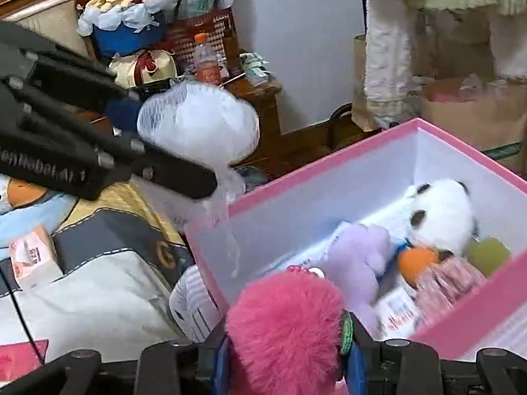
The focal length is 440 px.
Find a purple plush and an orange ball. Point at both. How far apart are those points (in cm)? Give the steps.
Purple plush: at (354, 263), depth ≈ 39.3 cm
Orange ball: at (407, 263), depth ≈ 42.9 cm
Gap in the image plane ≈ 5.9 cm
Depth gap = 42.9 - 39.3 = 3.6 cm
Straight-line distance = √(gap in the image plane² + depth gap²) = √(5.9² + 3.6²) = 6.9 cm
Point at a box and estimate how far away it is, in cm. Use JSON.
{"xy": [285, 223], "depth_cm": 44.9}
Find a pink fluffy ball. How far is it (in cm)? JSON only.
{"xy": [285, 322], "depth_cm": 11.6}
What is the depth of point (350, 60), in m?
1.611
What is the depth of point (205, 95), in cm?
21.0
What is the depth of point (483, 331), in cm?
36.8
